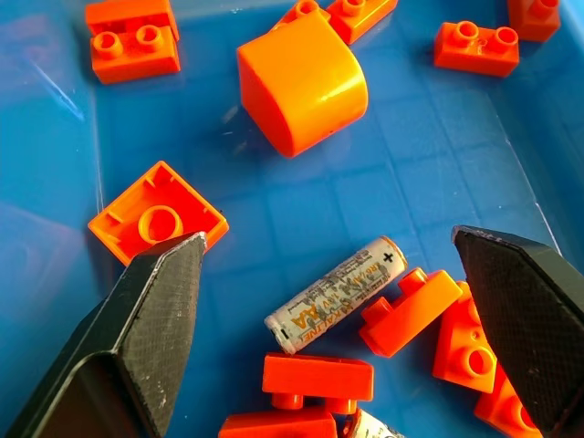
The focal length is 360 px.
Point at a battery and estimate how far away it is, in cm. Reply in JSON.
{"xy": [363, 274], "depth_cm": 11.2}
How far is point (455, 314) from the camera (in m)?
0.112
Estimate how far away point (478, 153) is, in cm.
14.2
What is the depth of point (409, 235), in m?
0.131
